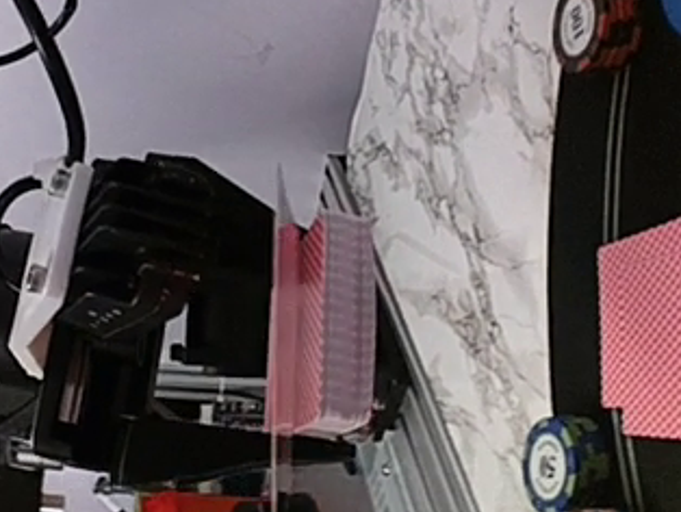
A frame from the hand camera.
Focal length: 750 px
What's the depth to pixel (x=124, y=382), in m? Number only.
0.234

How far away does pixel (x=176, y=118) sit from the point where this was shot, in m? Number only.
0.718

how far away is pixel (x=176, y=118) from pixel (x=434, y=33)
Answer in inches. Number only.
12.8

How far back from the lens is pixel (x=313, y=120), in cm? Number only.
73.9

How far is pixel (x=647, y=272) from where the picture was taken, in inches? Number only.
10.2

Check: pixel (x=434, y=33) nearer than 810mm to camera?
Yes.

